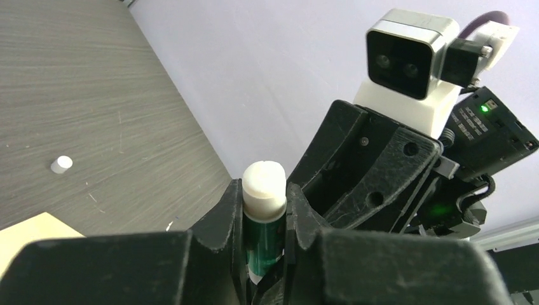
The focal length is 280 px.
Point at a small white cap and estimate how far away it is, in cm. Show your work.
Location: (61, 164)
Opposite edges: (54, 172), (68, 158)
Size in pixels = √((68 - 54)² + (172 - 158)²) = 20 px
Physical size ≈ 2.8 cm
Distance = focal length · physical size / size in pixels = 280 · 2.8 / 20 = 39.2 cm
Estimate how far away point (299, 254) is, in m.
0.061
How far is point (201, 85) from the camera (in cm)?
76.5
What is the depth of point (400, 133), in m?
0.148
